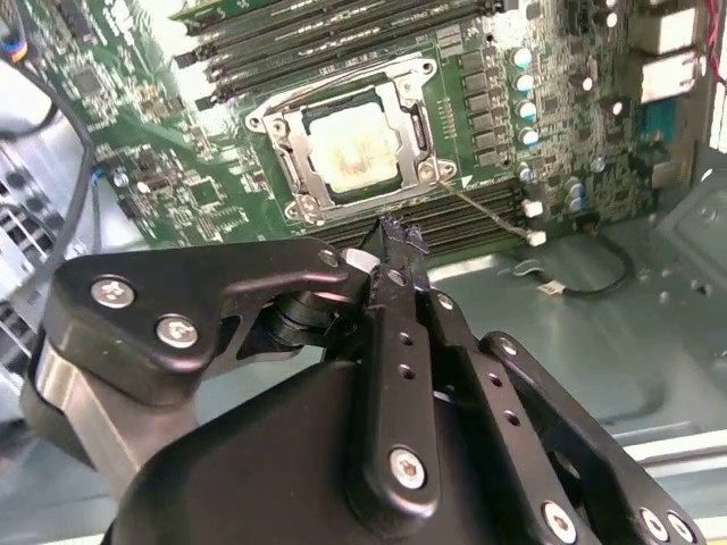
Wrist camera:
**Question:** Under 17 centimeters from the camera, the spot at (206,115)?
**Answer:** no

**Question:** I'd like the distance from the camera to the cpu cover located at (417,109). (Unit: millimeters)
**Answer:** Around 234 millimeters.

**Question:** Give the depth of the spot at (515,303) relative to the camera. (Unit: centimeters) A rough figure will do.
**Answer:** Close to 25 centimeters.

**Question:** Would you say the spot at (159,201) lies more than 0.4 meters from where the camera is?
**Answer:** no

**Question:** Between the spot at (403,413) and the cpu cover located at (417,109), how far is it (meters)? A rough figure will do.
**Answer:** Approximately 0.20 meters.

